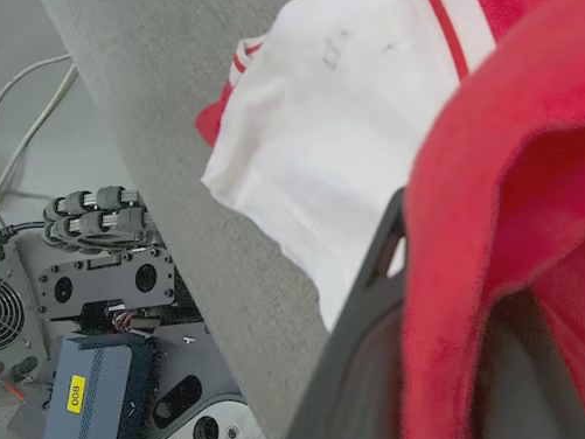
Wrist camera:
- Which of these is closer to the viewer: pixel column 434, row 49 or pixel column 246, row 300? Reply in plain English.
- Pixel column 434, row 49 and pixel column 246, row 300 differ in depth, and the closer of them is pixel column 434, row 49.
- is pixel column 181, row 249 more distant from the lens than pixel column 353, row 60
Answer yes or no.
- Yes
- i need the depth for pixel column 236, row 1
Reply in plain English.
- Pixel column 236, row 1 is at a depth of 25 cm.
